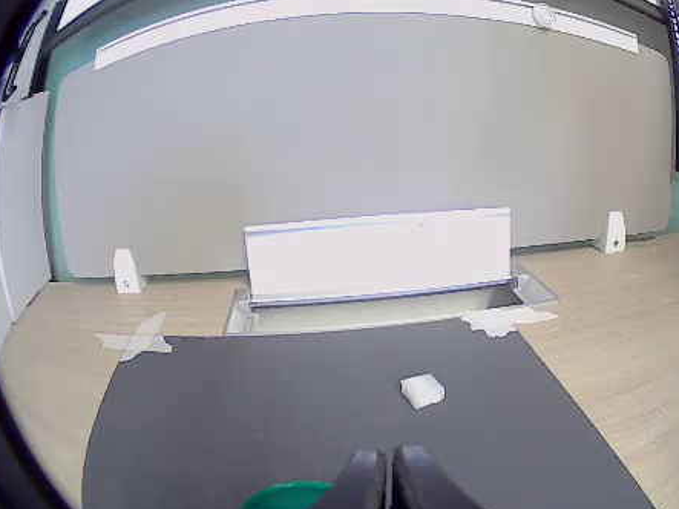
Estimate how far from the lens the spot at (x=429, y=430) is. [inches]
10.5 inches
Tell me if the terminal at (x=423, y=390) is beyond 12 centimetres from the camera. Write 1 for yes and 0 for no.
1
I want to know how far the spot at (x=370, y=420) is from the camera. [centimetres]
28.1 centimetres
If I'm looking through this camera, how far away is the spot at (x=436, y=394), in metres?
0.291 metres
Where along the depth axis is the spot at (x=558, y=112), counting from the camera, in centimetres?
45.8 centimetres
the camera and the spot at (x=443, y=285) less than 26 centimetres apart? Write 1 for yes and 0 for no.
0
